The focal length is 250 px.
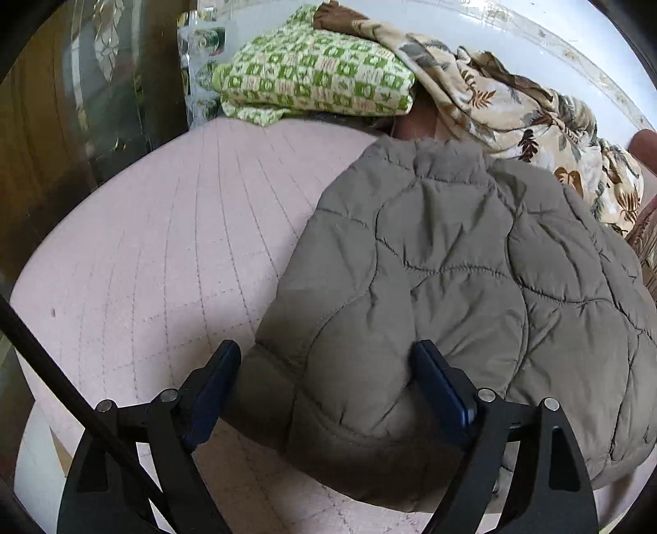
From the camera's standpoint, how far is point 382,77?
392 mm

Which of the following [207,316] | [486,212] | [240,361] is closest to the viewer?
[240,361]

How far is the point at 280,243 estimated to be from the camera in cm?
25.2

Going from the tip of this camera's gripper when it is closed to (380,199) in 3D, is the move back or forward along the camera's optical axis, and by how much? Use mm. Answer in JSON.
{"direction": "forward", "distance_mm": 39}

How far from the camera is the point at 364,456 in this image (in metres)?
0.077

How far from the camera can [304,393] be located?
0.303 feet

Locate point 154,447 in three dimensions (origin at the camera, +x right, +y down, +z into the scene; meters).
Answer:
(-0.045, 0.045, 0.043)

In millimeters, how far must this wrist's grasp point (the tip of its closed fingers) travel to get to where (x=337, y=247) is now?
49

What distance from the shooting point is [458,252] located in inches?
5.19

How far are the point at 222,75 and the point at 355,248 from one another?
27.54 inches

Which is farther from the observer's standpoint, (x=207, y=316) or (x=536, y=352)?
(x=207, y=316)

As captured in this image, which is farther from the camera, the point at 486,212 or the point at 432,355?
the point at 486,212

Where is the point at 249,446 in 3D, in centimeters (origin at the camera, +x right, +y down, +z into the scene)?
(-4.7, 10.5, 12.5)

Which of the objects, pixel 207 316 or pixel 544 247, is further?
pixel 207 316

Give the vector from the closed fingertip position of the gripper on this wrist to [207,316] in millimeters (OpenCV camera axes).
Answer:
(-94, -2, 55)

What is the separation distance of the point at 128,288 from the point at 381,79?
1.798 feet

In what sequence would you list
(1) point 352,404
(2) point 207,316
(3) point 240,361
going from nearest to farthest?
(1) point 352,404, (3) point 240,361, (2) point 207,316

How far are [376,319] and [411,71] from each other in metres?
0.559

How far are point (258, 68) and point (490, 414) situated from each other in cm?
70.8

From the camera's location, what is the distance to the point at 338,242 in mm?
137

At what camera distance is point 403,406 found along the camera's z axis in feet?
0.286

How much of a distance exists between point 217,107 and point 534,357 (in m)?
1.072

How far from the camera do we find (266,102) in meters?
0.524

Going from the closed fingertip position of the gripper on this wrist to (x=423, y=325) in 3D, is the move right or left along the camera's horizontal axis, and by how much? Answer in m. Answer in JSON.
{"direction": "right", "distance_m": 0.044}

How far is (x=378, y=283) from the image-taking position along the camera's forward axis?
0.119 metres

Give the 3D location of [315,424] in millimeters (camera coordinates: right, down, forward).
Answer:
(-4, 57, 85)
